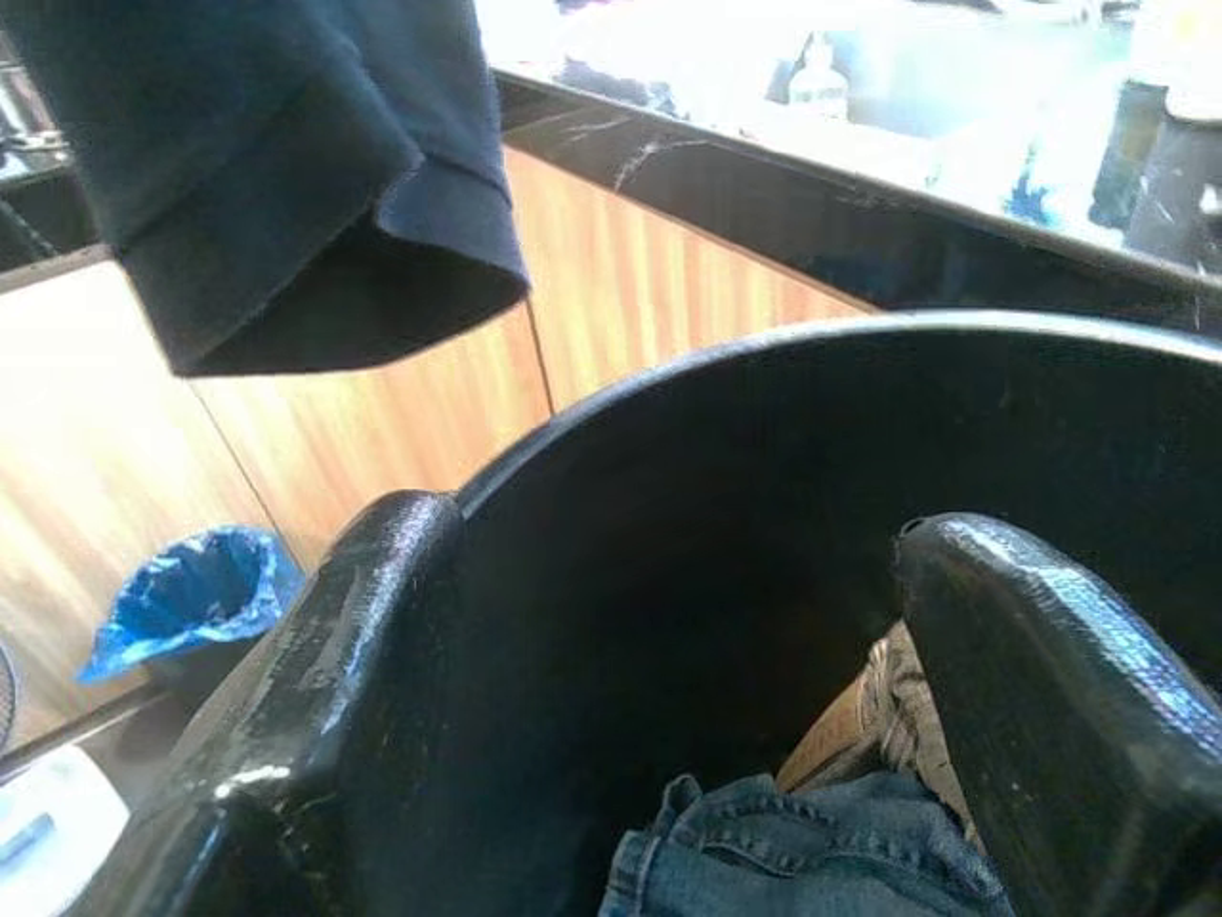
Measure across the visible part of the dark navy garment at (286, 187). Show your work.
Physical size ≈ 11.2 cm
Endpoints: (86, 187), (505, 187)
Size in the image = 505 − 86 = 419 px
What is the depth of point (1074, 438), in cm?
27.5
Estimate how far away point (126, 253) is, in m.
0.167
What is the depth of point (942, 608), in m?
0.091
